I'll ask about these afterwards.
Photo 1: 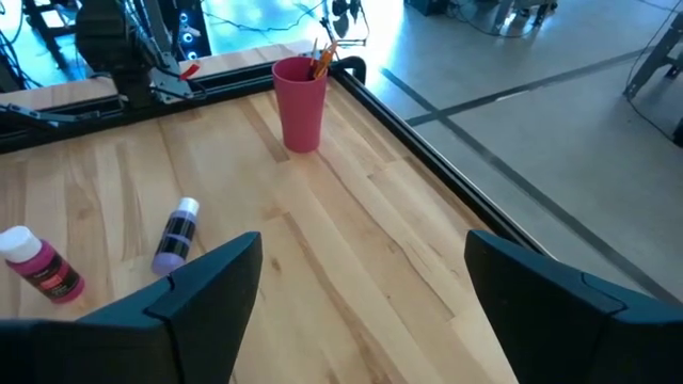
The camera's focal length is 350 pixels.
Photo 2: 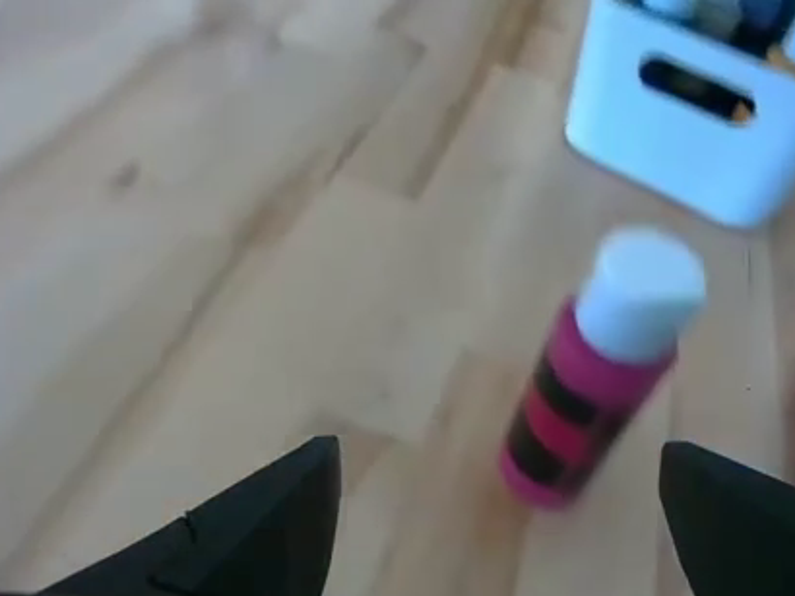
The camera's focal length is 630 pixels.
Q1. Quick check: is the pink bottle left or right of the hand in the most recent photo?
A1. Right.

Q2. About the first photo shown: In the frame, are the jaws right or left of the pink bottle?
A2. Right.

